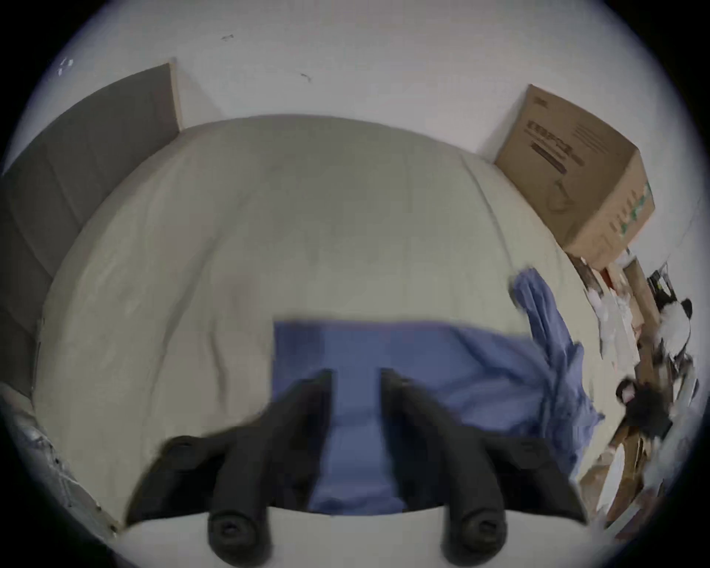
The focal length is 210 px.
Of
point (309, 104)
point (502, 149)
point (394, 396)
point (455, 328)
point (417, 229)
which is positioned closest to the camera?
point (394, 396)

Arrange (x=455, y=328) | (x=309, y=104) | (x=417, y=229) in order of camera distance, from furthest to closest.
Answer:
1. (x=309, y=104)
2. (x=417, y=229)
3. (x=455, y=328)

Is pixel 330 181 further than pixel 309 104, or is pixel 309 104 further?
pixel 309 104

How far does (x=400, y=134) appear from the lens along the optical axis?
0.64 meters

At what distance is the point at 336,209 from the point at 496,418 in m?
0.36

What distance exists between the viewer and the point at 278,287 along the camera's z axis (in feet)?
0.74

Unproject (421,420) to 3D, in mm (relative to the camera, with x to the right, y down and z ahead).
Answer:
(24, 49, 64)

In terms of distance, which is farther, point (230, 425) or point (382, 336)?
point (382, 336)

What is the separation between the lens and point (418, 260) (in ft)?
0.94

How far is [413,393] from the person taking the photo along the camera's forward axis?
0.256 feet

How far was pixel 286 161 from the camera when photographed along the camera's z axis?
0.38 metres

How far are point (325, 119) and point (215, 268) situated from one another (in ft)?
2.33

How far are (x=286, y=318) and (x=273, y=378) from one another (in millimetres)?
63

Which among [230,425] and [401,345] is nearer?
[230,425]

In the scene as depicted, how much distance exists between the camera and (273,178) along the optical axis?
34.0 cm

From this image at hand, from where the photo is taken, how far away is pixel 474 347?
218 millimetres

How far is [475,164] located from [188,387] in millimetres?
994

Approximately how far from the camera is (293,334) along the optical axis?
199 mm

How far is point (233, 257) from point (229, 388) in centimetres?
15.5

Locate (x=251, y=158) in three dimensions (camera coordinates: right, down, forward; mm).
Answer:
(-232, -283, 378)

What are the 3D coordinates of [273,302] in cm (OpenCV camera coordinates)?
(-8.8, 1.9, 21.4)

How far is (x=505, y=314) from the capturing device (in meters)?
0.26

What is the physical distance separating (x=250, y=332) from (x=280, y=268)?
0.08 metres
